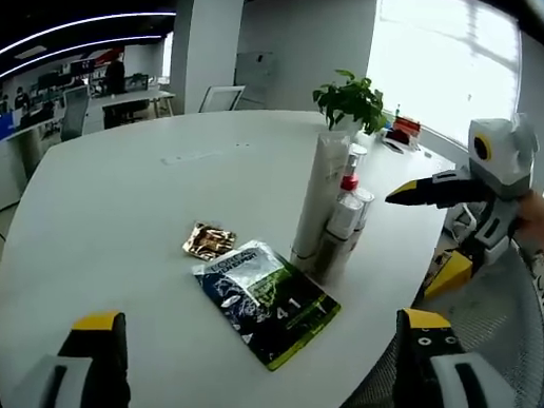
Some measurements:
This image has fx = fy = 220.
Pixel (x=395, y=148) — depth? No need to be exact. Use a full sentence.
In camera coordinates, pixel (x=395, y=148) has a depth of 1079 millimeters.
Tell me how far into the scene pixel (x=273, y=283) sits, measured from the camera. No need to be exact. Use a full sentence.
From where the picture was taken, pixel (x=273, y=283) is about 266 millimeters away.
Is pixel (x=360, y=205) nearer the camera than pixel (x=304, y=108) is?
Yes.
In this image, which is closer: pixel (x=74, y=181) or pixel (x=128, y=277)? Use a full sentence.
Of pixel (x=128, y=277) and pixel (x=74, y=181), the one nearer the lens is pixel (x=128, y=277).
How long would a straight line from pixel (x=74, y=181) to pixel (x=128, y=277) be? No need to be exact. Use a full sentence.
Going straight from pixel (x=74, y=181) to pixel (x=128, y=277) covers 386 millimeters.
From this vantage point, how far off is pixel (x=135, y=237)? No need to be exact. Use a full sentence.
In camera coordinates, pixel (x=135, y=237) has a depth of 295 millimeters.
